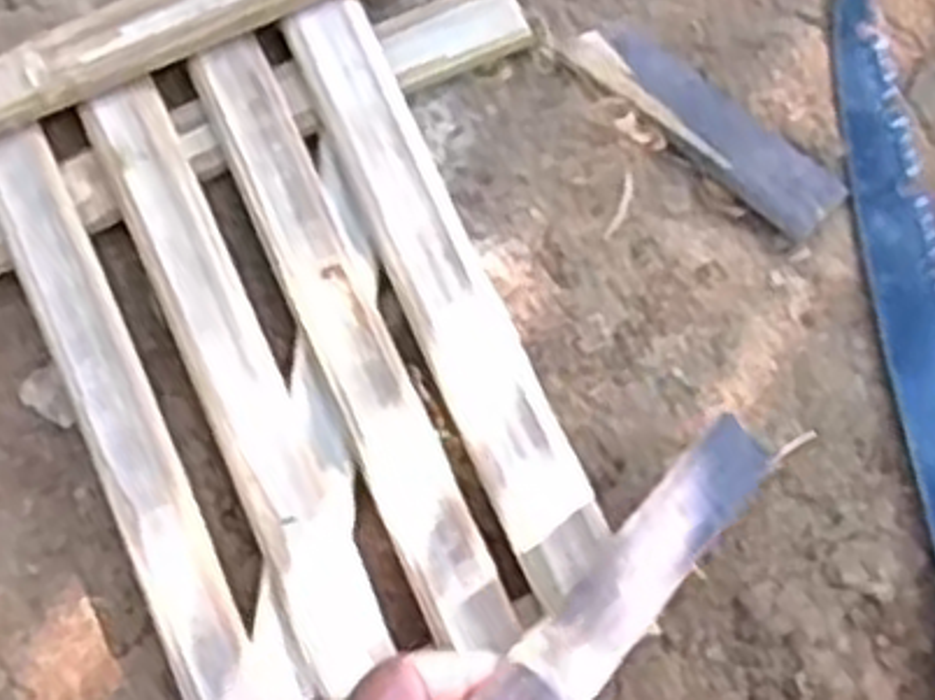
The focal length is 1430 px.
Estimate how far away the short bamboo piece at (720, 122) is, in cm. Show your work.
Opposite edges: (582, 32), (825, 217)
Actual size ≈ 14.2 cm
Size in the image = √((825 - 582)² + (217 - 32)²) = 305 px
Depth = focal length · actual size / size in the image = 1430 · 14.2 / 305 = 66.6 cm
